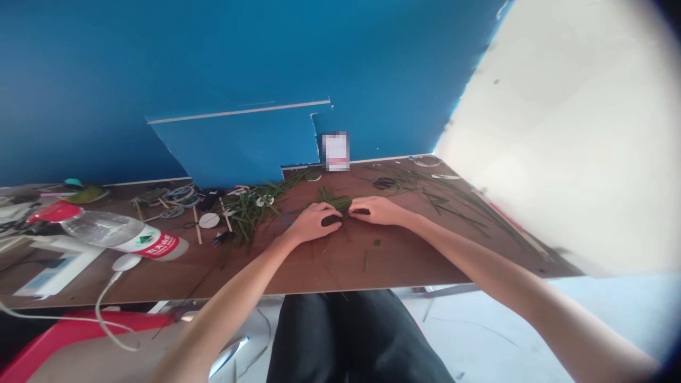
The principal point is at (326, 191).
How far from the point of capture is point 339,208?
43.9 centimetres

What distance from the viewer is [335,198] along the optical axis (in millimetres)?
476

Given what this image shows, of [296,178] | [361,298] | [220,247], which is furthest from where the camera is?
[296,178]

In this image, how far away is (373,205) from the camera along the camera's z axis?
14.04 inches

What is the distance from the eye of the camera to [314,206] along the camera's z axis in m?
0.40

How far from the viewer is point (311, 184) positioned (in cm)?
54.2

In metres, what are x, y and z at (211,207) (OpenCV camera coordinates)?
(-0.344, 0.065, 0.499)

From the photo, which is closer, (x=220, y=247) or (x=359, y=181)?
(x=220, y=247)

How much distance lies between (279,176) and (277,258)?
334 mm

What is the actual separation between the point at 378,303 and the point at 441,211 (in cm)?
34.7

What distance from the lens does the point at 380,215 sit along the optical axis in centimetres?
35.7

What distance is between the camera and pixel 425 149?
593mm

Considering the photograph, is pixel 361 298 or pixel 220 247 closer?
pixel 220 247

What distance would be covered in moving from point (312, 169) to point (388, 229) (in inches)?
14.54

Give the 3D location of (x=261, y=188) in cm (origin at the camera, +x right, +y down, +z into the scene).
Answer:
(-20.8, -1.2, 53.5)

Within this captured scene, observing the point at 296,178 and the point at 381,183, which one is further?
the point at 296,178

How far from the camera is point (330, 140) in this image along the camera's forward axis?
1.667 ft

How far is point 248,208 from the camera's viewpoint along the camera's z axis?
0.47 m

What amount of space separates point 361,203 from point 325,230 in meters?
0.11

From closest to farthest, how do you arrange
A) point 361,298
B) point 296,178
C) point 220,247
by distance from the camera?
1. point 220,247
2. point 361,298
3. point 296,178

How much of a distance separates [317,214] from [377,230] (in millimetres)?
144

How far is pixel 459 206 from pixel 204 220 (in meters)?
0.65

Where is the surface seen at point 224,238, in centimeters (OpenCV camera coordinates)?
(-24.9, 15.2, 40.6)
